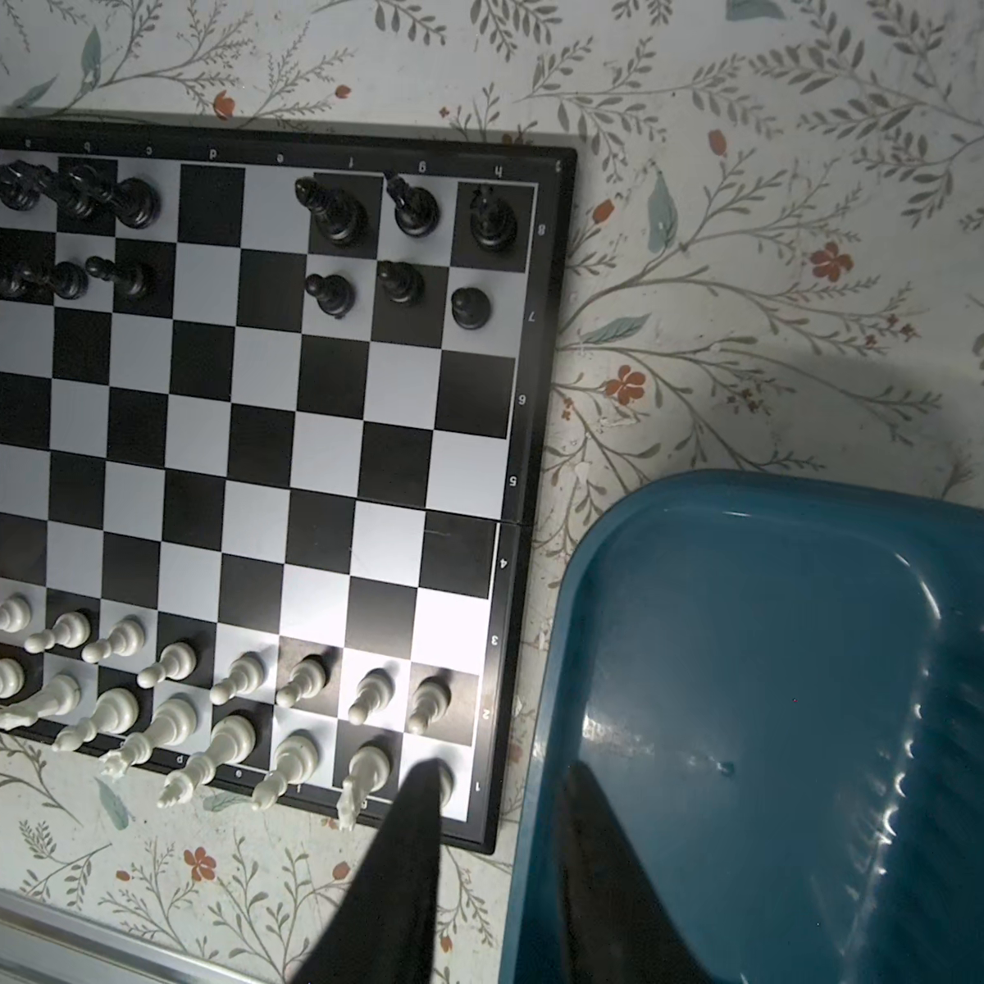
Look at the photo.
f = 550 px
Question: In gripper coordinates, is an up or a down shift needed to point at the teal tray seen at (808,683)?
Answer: down

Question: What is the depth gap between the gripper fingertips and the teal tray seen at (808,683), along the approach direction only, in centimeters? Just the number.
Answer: 11

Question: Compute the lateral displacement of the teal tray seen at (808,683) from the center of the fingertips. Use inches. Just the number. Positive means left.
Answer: -5

